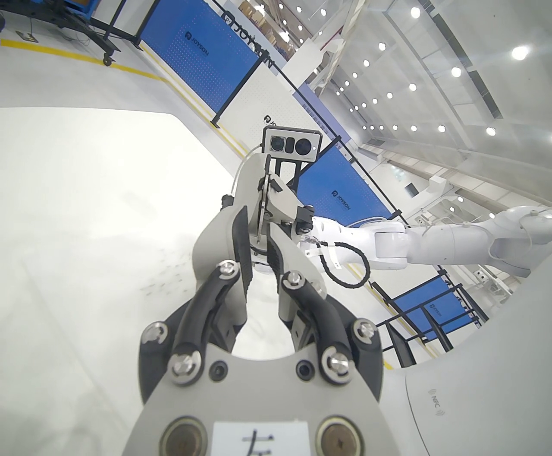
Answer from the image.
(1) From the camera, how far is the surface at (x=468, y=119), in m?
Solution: 4.689 m
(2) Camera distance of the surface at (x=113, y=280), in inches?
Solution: 9.7 in
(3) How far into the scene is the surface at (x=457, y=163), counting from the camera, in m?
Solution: 5.613 m
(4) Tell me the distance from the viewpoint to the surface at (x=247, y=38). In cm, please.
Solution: 252.3 cm
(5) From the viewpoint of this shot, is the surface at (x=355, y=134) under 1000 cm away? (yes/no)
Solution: yes
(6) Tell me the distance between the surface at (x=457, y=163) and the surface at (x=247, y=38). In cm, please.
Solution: 651.7 cm
